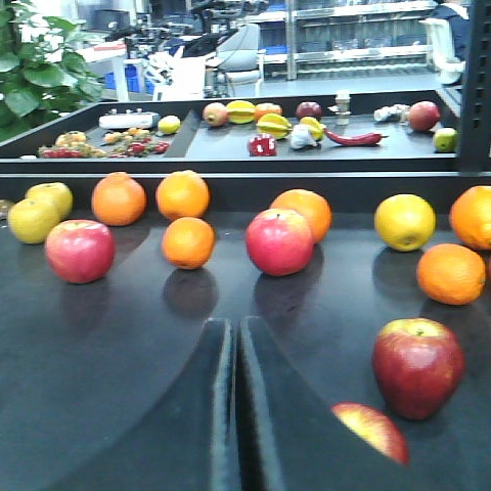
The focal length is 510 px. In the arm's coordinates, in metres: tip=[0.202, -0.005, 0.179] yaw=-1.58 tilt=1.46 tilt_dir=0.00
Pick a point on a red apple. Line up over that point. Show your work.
Red apple: pixel (418, 358)
Where the gripper would land: below the picture
Error right in the picture ≈ 0.153 m
Error up in the picture ≈ 0.237 m
Picture right, in the arm's axes = (cos(yaw), sin(yaw)) = (cos(-1.58), sin(-1.58)) = (-0.009, -1.000)
Picture up, in the arm's axes = (-sin(yaw), cos(yaw)) = (1.000, -0.009)
Move = error right * picture right + error up * picture up = 0.153 * (-0.009, -1.000) + 0.237 * (1.000, -0.009) = (0.236, -0.155) m
Target = tip + move = (0.202, -0.005) + (0.236, -0.155) = (0.438, -0.160) m
Length of the move = sqrt(0.236^2 + (-0.155)^2) = 0.282 m
Lined up before the move (within 0.02 m)? 0.282 >= 0.02, so no
